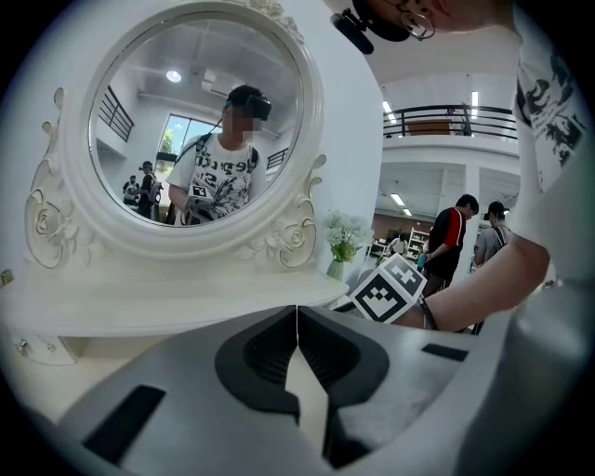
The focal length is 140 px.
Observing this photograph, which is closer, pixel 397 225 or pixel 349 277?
pixel 349 277

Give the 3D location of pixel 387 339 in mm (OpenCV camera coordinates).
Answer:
(44, 51, 53)

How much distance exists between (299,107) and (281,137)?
0.108 metres

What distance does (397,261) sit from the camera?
6.80 inches

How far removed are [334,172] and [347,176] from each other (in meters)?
0.095

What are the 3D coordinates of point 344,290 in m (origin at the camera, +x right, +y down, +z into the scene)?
(0.114, 0.133, 0.327)

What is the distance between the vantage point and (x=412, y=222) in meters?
3.918

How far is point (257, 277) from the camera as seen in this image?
301 millimetres

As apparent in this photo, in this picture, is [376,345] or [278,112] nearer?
[376,345]

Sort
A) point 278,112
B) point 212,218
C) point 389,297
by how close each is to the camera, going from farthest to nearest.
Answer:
point 278,112
point 212,218
point 389,297

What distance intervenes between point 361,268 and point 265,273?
71.3 centimetres

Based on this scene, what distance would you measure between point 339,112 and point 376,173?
47.6 centimetres

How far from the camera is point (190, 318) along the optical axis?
14.9 cm

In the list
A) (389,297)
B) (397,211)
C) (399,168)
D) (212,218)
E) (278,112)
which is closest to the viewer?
(389,297)

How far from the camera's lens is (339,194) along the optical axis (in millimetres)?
484

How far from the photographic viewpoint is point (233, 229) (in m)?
0.239

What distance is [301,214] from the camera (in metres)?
0.344

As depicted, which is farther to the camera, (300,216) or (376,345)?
(300,216)

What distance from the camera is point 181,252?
192mm

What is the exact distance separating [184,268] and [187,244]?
45mm

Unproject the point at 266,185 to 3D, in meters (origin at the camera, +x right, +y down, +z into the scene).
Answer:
(-0.068, -0.110, 0.284)

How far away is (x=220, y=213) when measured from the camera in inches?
9.52

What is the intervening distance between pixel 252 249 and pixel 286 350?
0.737 ft
